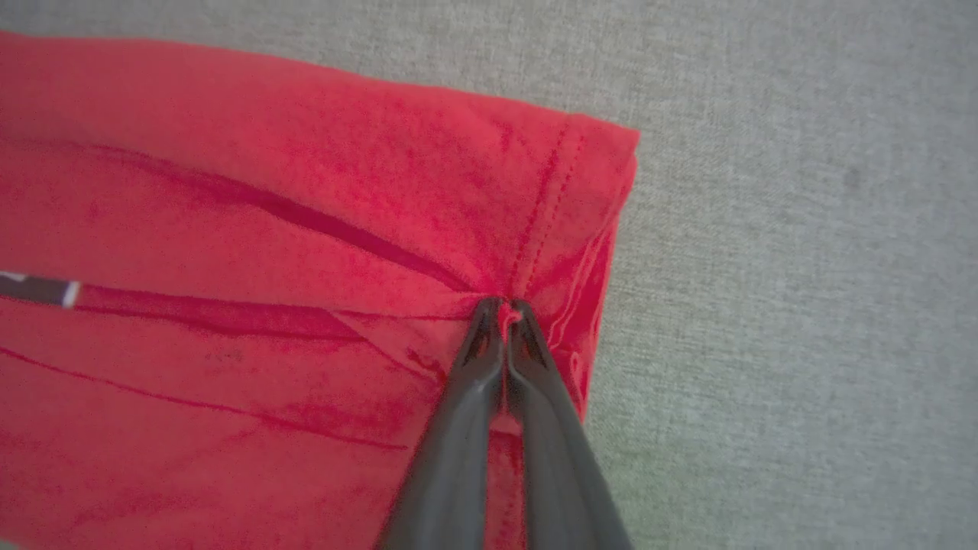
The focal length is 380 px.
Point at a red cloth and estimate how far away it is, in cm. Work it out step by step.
Location: (286, 207)
Edges: (81, 291), (603, 291)
Apparent span = 603 - 81 = 522 px
True span ≈ 14.6 cm
Distance = focal length · true span / apparent span = 380 · 14.6 / 522 = 10.6 cm
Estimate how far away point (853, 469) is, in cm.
10.0
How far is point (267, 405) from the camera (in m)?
0.100
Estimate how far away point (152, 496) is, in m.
0.099
